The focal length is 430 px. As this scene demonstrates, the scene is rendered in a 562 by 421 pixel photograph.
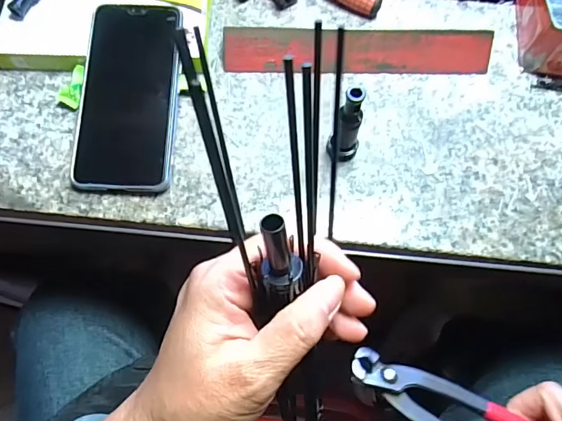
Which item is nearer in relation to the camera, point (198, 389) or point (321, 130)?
point (198, 389)

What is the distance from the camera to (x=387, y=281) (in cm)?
83.8

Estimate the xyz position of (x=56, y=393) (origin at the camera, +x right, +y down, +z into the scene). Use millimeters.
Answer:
(-206, 168, 391)

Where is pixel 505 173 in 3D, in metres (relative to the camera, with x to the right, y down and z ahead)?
(0.180, -0.030, 0.349)

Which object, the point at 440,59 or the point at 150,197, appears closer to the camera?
the point at 150,197

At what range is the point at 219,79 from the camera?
0.37 m

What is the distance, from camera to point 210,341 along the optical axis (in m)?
0.18

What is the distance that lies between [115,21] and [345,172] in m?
0.23

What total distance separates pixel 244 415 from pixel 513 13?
43.4cm

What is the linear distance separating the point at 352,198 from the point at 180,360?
194 mm

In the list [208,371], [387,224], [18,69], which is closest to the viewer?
[208,371]

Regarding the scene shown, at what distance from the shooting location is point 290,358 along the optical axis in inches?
7.00

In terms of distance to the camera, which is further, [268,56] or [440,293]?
[440,293]

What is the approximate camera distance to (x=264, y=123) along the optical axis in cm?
36.0

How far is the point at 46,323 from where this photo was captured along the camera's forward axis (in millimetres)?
418

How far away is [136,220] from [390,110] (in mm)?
227

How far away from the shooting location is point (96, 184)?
323mm

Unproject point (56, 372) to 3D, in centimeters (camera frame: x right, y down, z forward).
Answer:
(-21.0, 15.2, 39.9)

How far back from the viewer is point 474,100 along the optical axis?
375 mm

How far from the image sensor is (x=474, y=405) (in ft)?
0.96

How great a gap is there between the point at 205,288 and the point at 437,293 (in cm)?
71.1

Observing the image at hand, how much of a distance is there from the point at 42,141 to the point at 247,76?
0.18m

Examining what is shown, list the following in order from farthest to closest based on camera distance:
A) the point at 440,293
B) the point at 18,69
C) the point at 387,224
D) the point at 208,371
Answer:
the point at 440,293 → the point at 18,69 → the point at 387,224 → the point at 208,371
